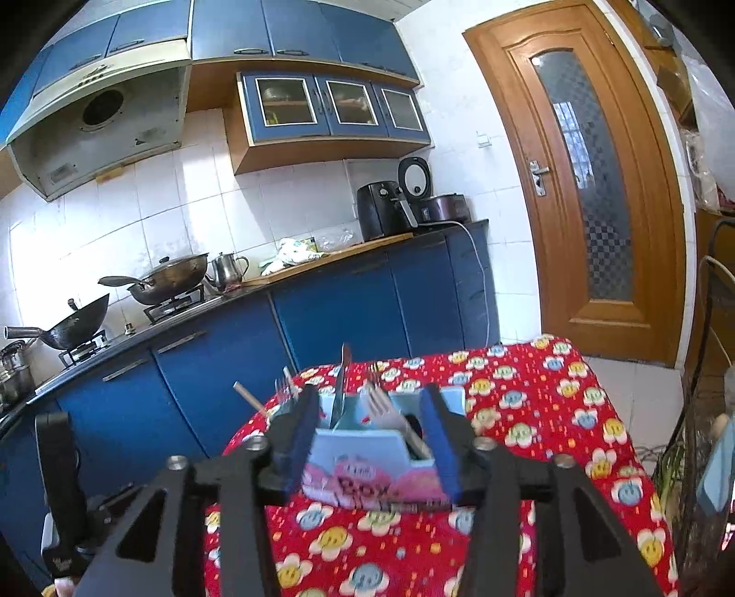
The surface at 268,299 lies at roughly 77 cm from the camera.
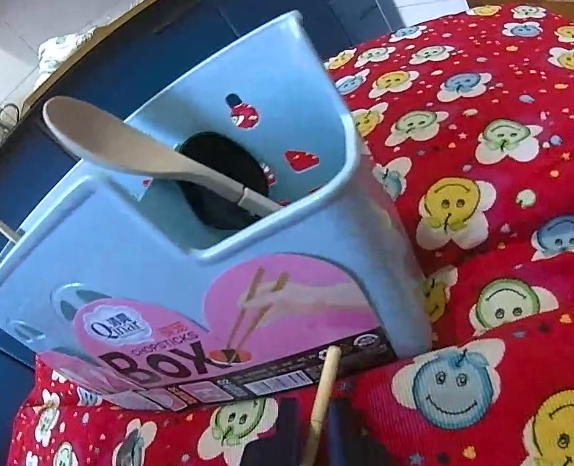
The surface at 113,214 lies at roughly 9 cm from the camera.
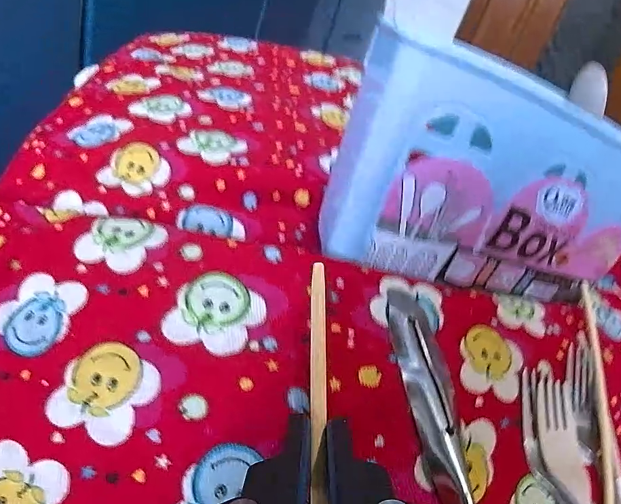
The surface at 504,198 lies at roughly 18 cm from the camera.
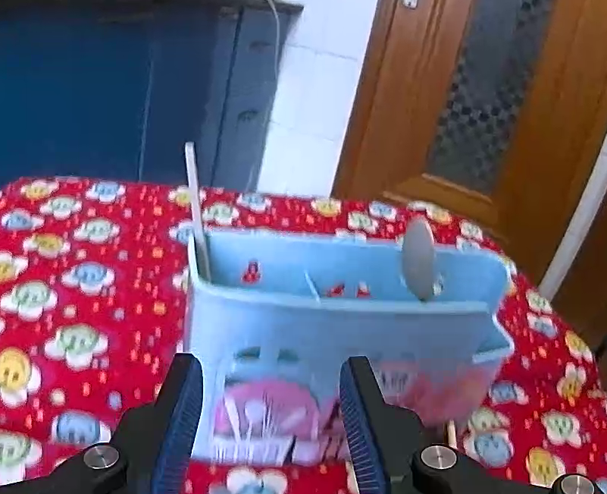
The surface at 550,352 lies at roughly 39 cm from the camera.
